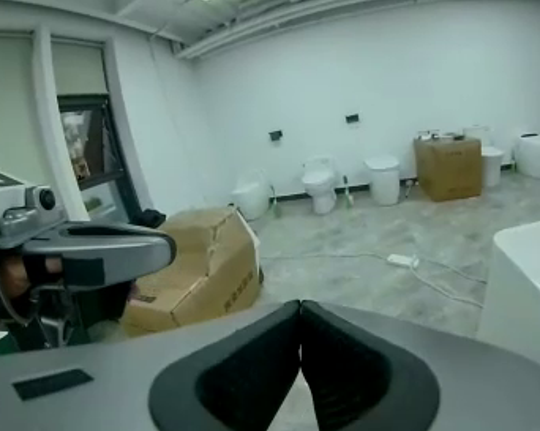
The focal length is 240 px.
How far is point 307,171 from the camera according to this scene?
311.0cm

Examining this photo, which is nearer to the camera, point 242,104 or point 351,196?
point 351,196

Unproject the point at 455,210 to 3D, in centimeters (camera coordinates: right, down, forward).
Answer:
(187.0, -0.7, 199.1)

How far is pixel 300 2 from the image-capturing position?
2.149 metres

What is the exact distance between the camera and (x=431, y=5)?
1963mm

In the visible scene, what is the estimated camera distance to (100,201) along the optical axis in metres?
2.645

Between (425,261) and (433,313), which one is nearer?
(433,313)

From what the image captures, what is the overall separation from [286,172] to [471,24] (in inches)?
135.68

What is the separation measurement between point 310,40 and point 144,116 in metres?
2.384

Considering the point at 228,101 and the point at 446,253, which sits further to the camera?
the point at 228,101

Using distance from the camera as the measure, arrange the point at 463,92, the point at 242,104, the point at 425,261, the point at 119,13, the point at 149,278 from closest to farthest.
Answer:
the point at 149,278 < the point at 425,261 < the point at 119,13 < the point at 463,92 < the point at 242,104

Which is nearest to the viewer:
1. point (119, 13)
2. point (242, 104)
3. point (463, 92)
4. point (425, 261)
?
point (425, 261)

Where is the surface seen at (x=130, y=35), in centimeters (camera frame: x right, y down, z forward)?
(-177.3, -209.6, 224.5)

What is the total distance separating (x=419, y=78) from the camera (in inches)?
95.75

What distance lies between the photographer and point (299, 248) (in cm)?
226.7

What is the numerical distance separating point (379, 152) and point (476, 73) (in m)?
1.772

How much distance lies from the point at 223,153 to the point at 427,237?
10.342 feet

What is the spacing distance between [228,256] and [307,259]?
2.782ft

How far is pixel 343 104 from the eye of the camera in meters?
2.927

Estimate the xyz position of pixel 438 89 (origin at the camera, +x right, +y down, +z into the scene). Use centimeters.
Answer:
(219.5, -164.7, 239.5)

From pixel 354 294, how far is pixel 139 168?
251.8 centimetres

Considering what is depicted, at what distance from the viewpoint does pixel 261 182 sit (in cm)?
337.1

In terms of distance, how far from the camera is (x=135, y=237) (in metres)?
0.158
